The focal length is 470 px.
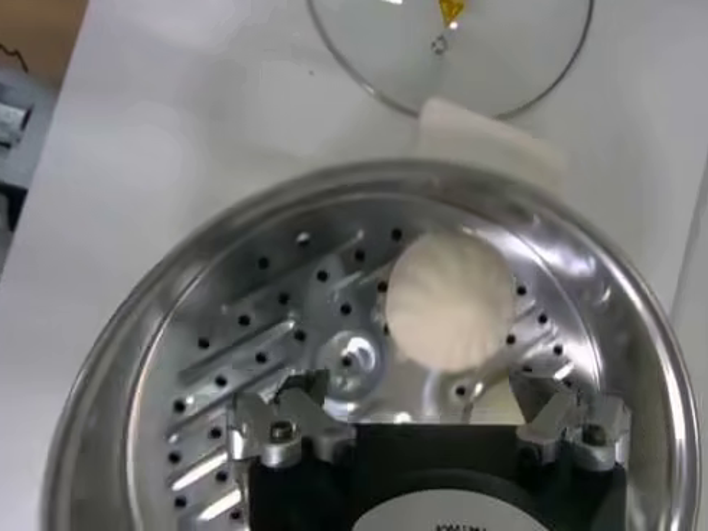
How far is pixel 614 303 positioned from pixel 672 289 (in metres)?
0.304

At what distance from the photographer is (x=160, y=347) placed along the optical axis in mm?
259

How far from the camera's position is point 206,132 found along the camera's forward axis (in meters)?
0.417

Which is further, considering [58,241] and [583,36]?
[583,36]

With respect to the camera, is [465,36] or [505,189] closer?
[505,189]

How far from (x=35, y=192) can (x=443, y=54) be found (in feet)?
1.211

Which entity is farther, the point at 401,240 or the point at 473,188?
the point at 401,240

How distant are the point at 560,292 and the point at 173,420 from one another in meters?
0.235

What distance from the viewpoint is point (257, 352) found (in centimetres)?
27.0

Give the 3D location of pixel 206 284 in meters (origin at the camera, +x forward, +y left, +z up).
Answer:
(0.263, 0.078, -0.010)

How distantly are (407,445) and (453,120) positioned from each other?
151mm

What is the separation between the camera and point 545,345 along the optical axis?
0.291 metres

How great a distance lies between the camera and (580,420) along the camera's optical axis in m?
0.158

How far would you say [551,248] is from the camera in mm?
247

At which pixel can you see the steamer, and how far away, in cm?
(625, 348), 24.2 cm

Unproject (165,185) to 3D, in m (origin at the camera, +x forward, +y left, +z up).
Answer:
(0.413, 0.157, 0.067)

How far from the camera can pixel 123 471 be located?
0.811 feet

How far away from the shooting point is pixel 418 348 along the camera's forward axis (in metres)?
0.254
